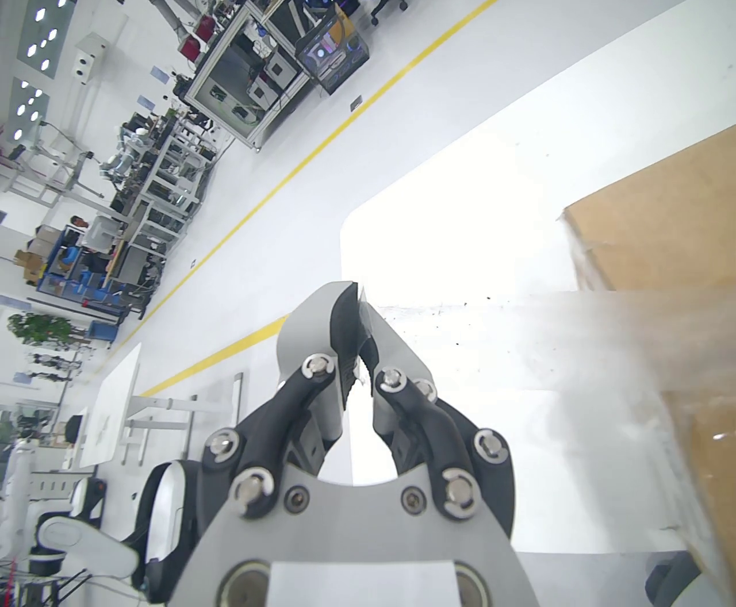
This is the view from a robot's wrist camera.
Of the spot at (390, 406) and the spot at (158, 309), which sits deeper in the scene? spot at (158, 309)
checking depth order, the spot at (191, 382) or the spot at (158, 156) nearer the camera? spot at (191, 382)
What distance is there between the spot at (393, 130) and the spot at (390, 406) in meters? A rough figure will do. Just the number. 1.9
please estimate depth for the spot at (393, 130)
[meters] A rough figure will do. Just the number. 1.7
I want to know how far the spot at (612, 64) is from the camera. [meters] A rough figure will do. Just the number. 0.3
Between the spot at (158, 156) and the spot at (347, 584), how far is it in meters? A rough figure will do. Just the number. 5.2
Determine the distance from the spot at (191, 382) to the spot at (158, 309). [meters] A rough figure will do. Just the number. 2.2
